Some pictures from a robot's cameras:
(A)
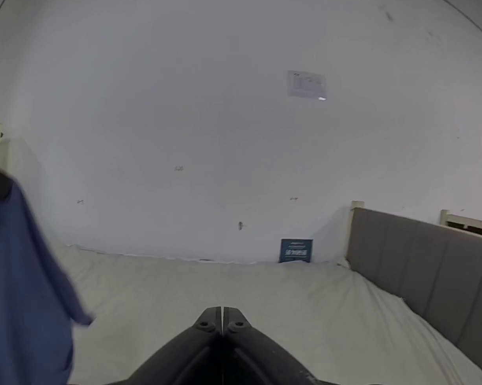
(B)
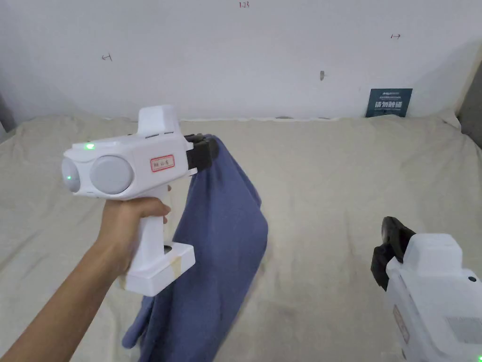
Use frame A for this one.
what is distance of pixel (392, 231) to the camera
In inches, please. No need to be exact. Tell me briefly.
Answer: 28 inches from the camera.
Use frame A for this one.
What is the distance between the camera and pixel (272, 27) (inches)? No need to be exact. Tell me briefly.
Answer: Around 44 inches.
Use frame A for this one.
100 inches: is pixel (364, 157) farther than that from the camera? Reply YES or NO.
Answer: NO
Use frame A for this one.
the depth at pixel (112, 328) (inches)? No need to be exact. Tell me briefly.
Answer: Estimated at 17 inches.
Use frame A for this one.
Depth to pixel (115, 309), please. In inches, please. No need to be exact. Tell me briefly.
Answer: I'd estimate 21 inches.
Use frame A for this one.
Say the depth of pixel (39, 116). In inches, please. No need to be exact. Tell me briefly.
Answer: Its depth is about 43 inches.
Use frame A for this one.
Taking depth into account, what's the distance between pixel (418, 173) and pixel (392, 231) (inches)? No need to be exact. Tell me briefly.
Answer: Roughly 31 inches.
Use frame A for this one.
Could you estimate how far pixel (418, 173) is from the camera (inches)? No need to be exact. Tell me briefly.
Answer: It's 46 inches away.
